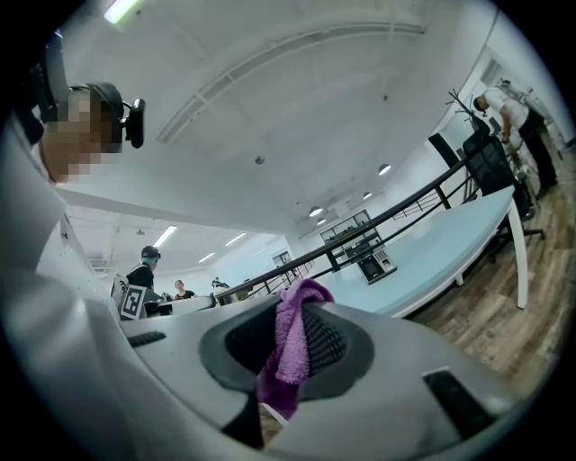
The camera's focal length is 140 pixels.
* **further back: the point at <346, 126> or the point at <245, 133>:** The point at <346, 126>.
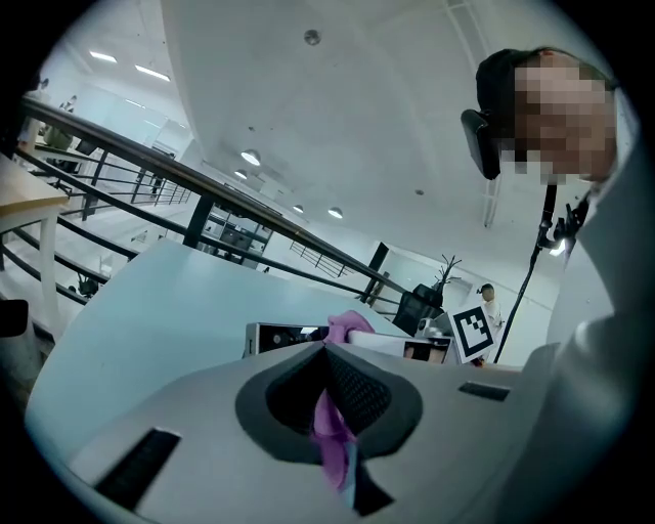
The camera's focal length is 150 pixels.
* **further back: the point at <308, 121> or the point at <390, 193>:** The point at <390, 193>.
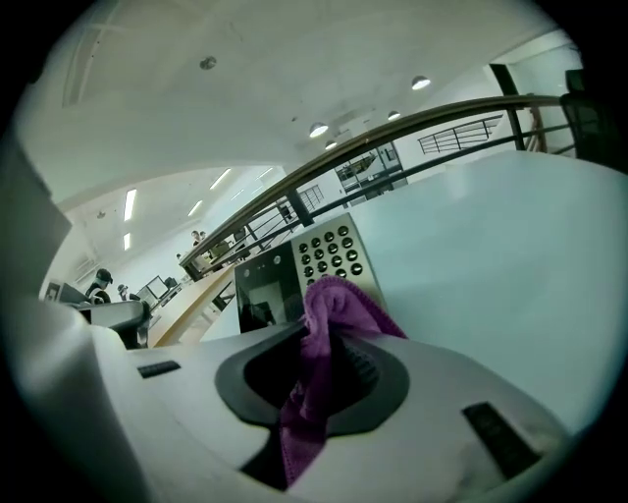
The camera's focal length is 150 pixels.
* **further back: the point at <198, 130> or the point at <232, 150>:** The point at <232, 150>.
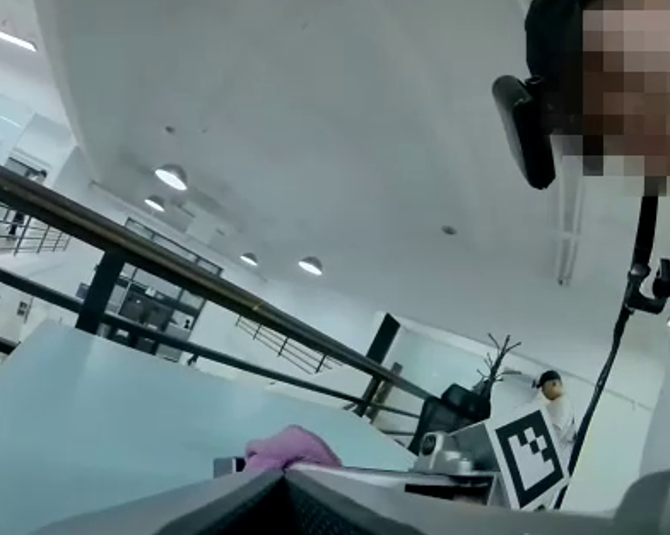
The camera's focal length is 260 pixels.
* **further back: the point at <457, 226> or the point at <64, 458>:** The point at <457, 226>.
